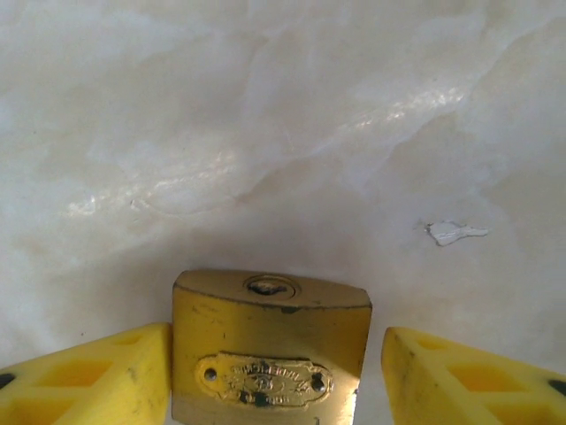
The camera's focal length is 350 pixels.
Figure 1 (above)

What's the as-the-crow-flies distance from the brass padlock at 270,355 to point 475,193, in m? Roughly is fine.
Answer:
0.07 metres
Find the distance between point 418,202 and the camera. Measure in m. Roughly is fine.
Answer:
0.09 metres
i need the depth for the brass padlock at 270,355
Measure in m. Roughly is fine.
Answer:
0.08 metres
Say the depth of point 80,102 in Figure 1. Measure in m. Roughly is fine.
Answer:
0.08 metres
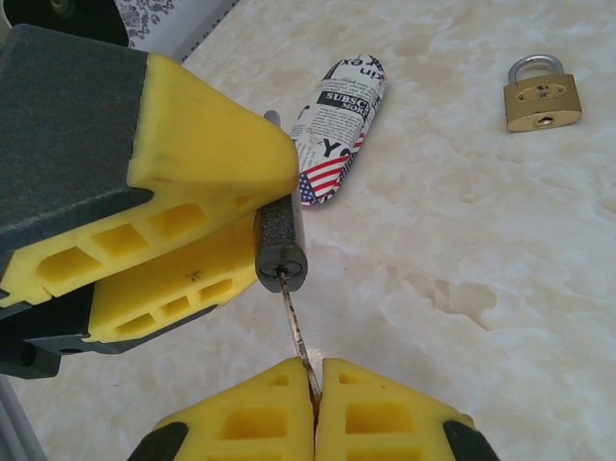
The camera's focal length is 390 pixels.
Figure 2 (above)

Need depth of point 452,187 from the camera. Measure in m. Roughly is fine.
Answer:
0.30 metres
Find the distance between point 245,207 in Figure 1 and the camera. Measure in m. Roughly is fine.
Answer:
0.09 metres
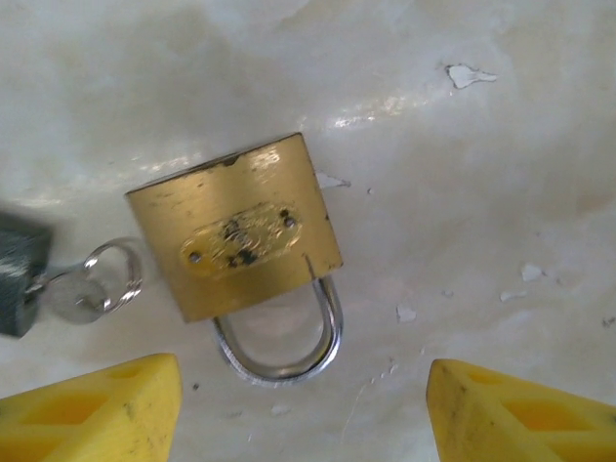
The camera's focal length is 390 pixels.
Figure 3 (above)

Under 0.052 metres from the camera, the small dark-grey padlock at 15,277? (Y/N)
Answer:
N
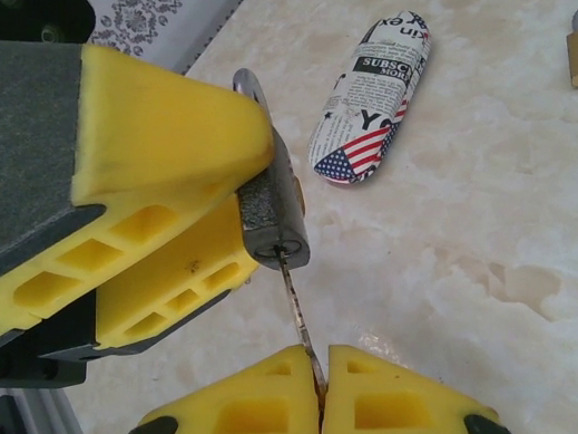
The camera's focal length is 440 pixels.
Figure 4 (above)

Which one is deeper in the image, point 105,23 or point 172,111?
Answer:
point 105,23
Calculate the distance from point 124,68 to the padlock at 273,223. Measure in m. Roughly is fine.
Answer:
0.04 metres
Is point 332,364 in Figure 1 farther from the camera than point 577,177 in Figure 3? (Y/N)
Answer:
N
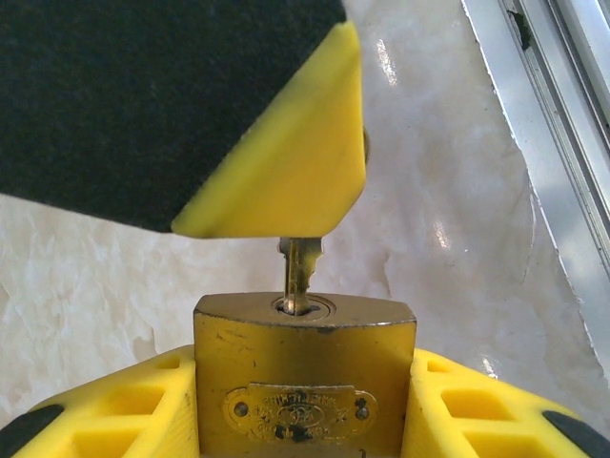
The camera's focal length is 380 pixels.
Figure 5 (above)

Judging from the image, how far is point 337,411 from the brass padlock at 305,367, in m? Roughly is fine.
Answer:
0.01 metres
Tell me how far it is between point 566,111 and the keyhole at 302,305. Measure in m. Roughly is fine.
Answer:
0.18 metres
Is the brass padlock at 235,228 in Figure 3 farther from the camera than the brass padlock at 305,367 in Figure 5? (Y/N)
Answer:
Y
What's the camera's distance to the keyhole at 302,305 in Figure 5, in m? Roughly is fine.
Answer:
0.08 metres
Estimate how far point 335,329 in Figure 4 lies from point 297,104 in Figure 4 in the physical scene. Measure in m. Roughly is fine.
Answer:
0.24 metres
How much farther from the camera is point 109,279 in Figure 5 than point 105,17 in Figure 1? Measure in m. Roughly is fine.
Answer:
0.22 metres
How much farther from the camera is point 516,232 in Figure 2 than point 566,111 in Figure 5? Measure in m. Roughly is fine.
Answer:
0.08 metres
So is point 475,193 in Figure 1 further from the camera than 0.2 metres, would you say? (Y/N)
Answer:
N
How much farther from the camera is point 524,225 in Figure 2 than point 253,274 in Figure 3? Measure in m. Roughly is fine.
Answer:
0.16 metres
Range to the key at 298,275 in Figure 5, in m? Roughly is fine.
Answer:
0.08 metres
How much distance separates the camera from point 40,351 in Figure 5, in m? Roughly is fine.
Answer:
0.34 metres
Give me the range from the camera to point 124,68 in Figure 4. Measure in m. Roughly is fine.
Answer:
0.09 metres
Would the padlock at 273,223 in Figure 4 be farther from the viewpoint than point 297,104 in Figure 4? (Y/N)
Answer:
N
